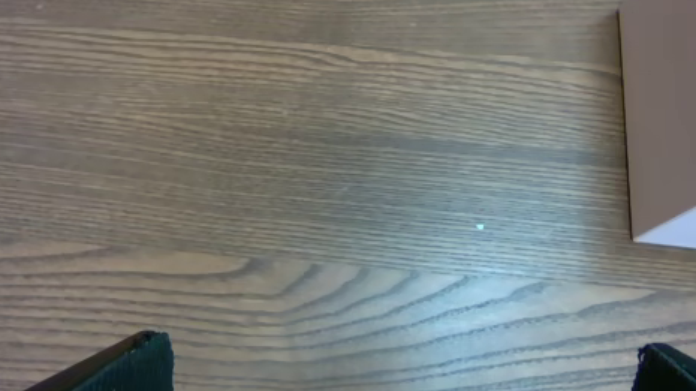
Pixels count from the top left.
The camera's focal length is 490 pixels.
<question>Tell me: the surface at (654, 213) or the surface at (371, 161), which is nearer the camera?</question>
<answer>The surface at (654, 213)</answer>
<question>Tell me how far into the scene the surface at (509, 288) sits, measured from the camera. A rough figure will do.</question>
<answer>290 millimeters</answer>
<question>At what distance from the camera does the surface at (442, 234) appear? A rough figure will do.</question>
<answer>305 millimeters</answer>
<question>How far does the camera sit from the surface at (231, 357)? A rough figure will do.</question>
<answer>291 millimeters</answer>
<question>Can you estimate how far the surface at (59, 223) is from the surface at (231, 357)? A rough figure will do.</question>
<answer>142 millimeters</answer>
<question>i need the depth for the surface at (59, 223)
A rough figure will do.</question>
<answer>327 millimeters</answer>
